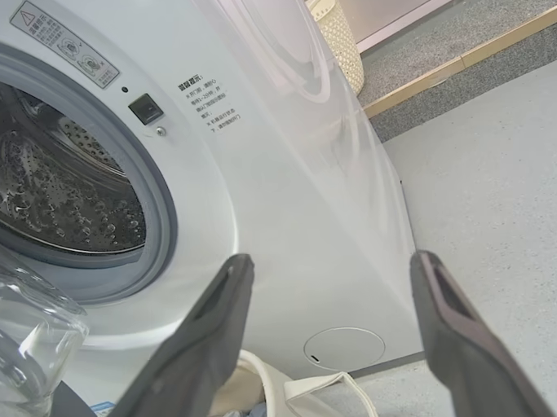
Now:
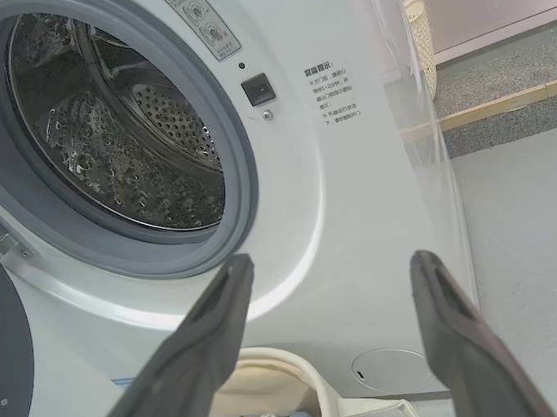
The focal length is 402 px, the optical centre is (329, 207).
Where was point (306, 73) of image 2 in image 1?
[180, 88]
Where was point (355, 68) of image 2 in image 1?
[222, 76]
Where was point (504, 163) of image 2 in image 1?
[437, 136]
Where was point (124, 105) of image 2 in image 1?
[54, 139]
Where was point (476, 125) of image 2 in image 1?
[406, 104]
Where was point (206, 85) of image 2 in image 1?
[97, 113]
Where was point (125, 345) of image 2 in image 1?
[89, 372]
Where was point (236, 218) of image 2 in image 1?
[159, 233]
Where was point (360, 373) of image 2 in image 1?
[314, 357]
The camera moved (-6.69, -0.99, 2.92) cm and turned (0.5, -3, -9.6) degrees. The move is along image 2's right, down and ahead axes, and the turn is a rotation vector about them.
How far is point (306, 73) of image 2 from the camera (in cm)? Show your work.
Same point in image 1: (180, 88)
Lens distortion: small
Corrected for the turn = (180, 88) rotated by (-0.5, 3, 9.6) degrees = (225, 73)
Disparity in x = 225 - 306 = -81 px
Pixels from centre = 225 - 329 = -104 px
Depth = (focal length * move right - pixels from centre * move ahead) / disparity = (402 * (-6.69) - (-104) * 2.92) / (-81) = (-2689.38 - (-303.68)) / (-81) = -2385.7 / (-81) = 29.5 cm
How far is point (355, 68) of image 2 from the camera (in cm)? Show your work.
Same point in image 1: (222, 76)
Lens distortion: small
Corrected for the turn = (222, 76) rotated by (-0.5, 3, 9.6) degrees = (267, 67)
Disparity in x = 267 - 355 = -88 px
Pixels from centre = 267 - 329 = -62 px
Depth = (focal length * move right - pixels from centre * move ahead) / disparity = (402 * (-6.69) - (-62) * 2.92) / (-88) = (-2689.38 - (-181.04)) / (-88) = -2508.34 / (-88) = 28.5 cm
